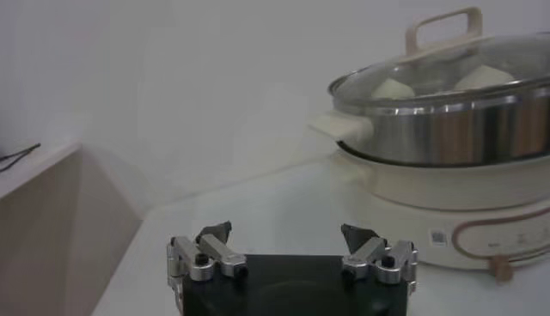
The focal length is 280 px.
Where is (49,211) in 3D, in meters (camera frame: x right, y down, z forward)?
(-0.548, 0.127, 0.676)

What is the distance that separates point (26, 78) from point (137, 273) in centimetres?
45.5

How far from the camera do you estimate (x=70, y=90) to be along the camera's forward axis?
585 mm

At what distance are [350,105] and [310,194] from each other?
11.10 inches

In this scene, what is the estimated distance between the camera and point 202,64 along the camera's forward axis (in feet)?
1.958

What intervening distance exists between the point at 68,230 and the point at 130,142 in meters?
0.294

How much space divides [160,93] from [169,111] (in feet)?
0.139

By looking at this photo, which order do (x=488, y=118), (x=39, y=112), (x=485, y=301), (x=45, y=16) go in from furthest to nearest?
(x=39, y=112) → (x=45, y=16) → (x=485, y=301) → (x=488, y=118)

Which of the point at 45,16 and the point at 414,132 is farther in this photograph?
the point at 45,16

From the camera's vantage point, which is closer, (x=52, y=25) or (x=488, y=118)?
(x=488, y=118)

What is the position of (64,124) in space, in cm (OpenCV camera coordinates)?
(-46.1, -7.6, 60.8)

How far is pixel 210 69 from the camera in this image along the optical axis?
0.603m

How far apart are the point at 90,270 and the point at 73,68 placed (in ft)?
1.715

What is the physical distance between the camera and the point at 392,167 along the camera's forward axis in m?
0.314

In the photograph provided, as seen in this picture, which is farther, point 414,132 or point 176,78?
point 176,78

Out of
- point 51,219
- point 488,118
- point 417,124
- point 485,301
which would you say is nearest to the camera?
point 488,118

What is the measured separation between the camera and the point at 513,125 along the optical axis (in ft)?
0.785

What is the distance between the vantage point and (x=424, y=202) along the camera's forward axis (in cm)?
31.2

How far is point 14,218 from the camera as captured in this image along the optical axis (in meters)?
0.670

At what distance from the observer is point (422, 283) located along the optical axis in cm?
34.2

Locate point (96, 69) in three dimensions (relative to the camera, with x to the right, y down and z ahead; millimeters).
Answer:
(-370, -185, 576)

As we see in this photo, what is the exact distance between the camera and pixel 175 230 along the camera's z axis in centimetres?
58.0

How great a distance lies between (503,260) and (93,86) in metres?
0.742
